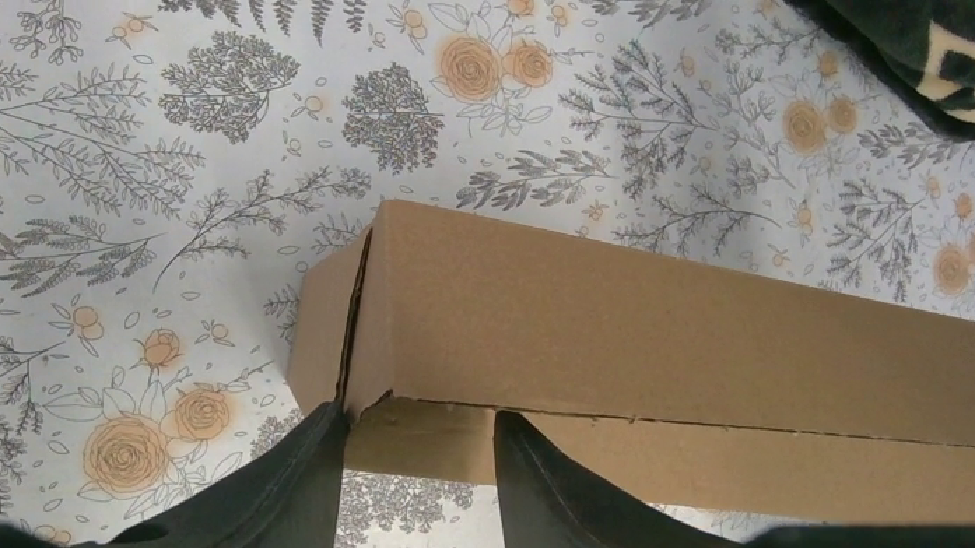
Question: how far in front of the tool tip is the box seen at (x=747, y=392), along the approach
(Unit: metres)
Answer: 0.012 meters.

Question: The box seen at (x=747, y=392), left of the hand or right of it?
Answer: Right.

